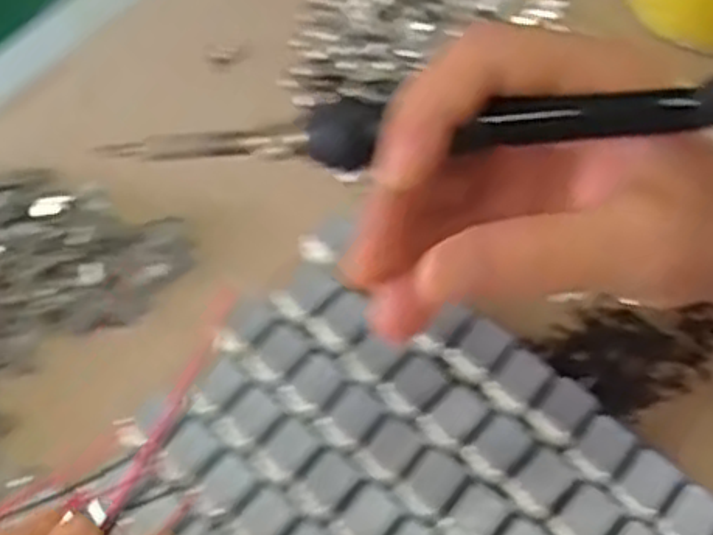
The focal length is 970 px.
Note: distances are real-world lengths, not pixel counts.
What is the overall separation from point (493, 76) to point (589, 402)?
0.15 m

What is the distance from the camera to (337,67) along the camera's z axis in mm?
449

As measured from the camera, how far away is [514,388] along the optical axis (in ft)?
1.20

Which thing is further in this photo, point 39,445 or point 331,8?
point 331,8

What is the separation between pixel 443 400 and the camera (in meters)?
0.37

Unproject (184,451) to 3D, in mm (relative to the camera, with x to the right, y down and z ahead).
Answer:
(-63, 68, 370)

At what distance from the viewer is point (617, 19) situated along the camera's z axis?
0.46 metres

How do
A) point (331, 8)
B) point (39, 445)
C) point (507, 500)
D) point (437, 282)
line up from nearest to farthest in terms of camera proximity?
point (437, 282) < point (507, 500) < point (39, 445) < point (331, 8)

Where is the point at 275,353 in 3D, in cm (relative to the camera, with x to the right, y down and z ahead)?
(-3.1, 3.3, 38.2)

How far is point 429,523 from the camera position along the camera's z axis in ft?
1.14

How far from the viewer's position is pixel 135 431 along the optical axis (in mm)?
378

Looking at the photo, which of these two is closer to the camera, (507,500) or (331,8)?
(507,500)

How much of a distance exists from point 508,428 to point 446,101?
0.491ft

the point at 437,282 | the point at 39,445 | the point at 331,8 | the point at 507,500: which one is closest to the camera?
the point at 437,282

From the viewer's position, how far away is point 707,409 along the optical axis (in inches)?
14.58

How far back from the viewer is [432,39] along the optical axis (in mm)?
448

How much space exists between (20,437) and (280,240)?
0.416ft

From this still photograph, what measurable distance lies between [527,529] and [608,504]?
0.100 ft

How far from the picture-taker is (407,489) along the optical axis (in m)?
0.35

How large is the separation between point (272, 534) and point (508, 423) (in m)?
0.09

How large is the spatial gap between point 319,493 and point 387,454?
28 millimetres

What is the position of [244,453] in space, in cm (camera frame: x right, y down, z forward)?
(-4.1, 6.9, 36.7)
